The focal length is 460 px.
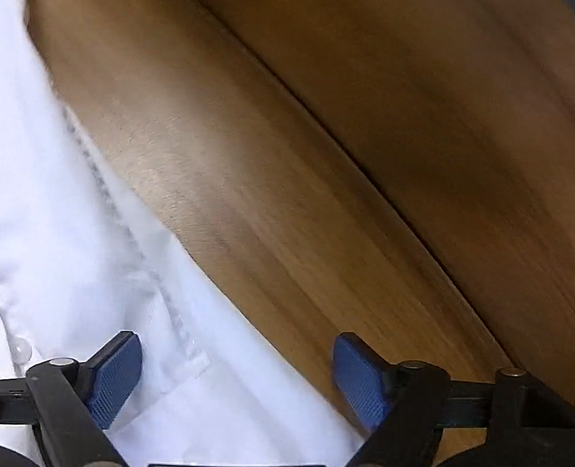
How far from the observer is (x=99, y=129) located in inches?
6.75

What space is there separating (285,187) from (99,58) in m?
0.100

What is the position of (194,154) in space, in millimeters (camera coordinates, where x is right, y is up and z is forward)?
(-36, 31, 175)

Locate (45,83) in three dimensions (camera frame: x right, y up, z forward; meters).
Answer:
(-0.095, 0.060, 0.156)

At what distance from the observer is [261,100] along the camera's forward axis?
0.183 meters

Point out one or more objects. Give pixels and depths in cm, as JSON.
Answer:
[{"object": "button", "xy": [22, 348], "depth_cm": 13.9}]

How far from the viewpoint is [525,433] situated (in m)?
0.064

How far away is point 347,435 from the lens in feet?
0.507

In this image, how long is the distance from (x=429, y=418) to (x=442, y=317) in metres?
0.109

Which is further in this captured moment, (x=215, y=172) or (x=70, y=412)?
(x=215, y=172)

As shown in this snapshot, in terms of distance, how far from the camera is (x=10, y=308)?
143 millimetres

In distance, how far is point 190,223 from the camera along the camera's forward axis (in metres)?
0.168

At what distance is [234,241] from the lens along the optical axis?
0.170 m

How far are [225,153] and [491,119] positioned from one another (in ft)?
0.331

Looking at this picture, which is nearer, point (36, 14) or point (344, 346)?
point (344, 346)

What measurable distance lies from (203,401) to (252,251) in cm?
5.8

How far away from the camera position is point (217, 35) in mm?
186

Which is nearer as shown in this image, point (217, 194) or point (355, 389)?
point (355, 389)
